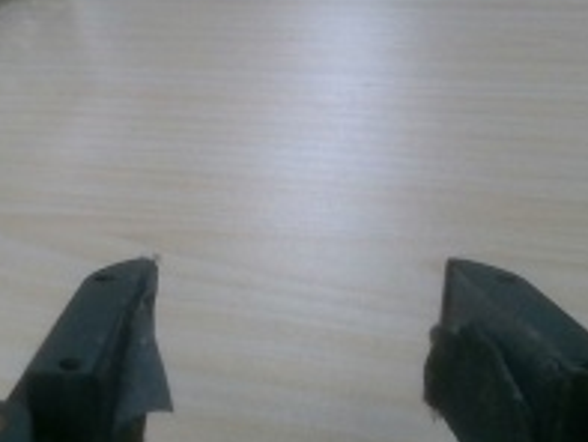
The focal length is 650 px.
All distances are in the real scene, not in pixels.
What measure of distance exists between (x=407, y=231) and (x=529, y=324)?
6.78 inches

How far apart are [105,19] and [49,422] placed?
1.469 ft

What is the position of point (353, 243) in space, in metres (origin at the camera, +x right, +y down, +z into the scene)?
(0.022, 0.009, 0.247)

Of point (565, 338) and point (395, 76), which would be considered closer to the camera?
point (565, 338)

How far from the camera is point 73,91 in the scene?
0.368 metres

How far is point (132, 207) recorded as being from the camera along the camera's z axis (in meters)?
0.268

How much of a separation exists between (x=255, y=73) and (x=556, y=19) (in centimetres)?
20.2

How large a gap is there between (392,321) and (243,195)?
93 millimetres

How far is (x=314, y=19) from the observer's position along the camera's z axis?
0.452 metres

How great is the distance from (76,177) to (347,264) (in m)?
0.134

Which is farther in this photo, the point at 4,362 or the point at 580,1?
the point at 580,1

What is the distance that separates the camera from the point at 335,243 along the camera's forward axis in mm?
247

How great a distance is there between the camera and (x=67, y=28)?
1.495ft

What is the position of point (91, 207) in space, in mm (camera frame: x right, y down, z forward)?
(-86, -6, 269)

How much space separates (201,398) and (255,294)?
48 mm

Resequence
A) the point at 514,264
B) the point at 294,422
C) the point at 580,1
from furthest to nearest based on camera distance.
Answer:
the point at 580,1
the point at 514,264
the point at 294,422

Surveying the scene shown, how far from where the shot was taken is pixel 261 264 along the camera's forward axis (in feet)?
0.780

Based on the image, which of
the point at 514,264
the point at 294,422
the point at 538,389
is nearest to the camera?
the point at 538,389

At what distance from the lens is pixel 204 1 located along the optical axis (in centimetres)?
49.0

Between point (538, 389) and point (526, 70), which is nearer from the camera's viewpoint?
point (538, 389)

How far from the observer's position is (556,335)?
0.079 metres

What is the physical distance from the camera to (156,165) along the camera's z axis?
0.973 ft

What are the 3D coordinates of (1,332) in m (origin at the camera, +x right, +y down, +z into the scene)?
(-0.099, 0.038, 0.209)
